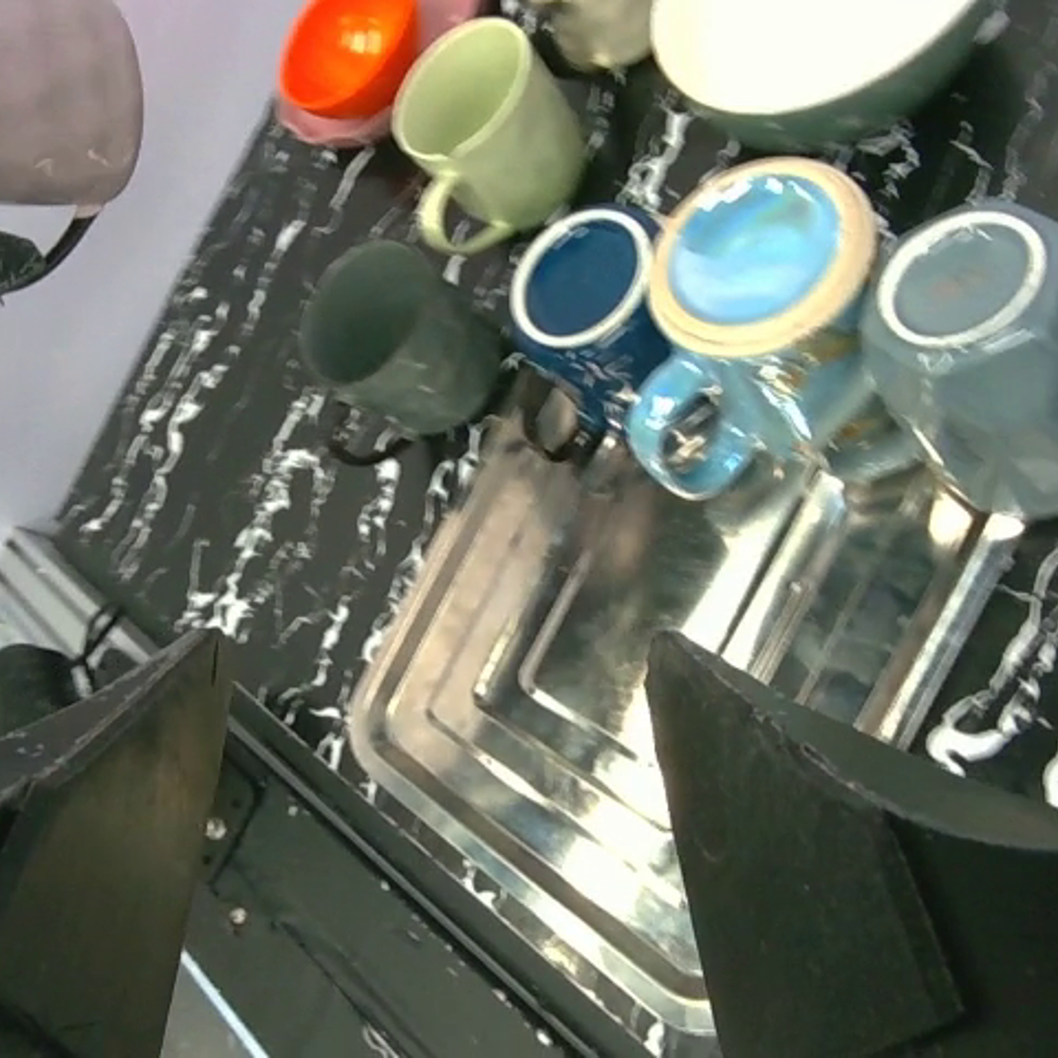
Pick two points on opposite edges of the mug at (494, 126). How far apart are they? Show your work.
Real size ≈ 9.0 cm
Edges: (416, 162), (563, 96)
Apparent size = √((563 - 416)² + (162 - 96)²) = 161 px
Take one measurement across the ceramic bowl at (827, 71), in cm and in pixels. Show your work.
Real size ≈ 12.5 cm
Edges: (666, 76), (951, 76)
Apparent size = 951 - 666 = 285 px
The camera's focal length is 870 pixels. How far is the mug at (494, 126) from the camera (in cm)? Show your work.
Depth = focal length × real size / apparent size = 870 × 9.0 / 161 = 48.6 cm
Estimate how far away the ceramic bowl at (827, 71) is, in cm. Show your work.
Depth = focal length × real size / apparent size = 870 × 12.5 / 285 = 38.2 cm
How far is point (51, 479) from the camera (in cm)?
77.1
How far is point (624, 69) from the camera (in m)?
0.530
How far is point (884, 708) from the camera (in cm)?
35.8
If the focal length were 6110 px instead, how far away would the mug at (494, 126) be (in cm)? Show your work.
Depth = focal length × real size / apparent size = 6110 × 9.0 / 161 = 341.6 cm
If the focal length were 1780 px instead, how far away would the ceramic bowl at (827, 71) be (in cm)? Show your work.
Depth = focal length × real size / apparent size = 1780 × 12.5 / 285 = 78.1 cm
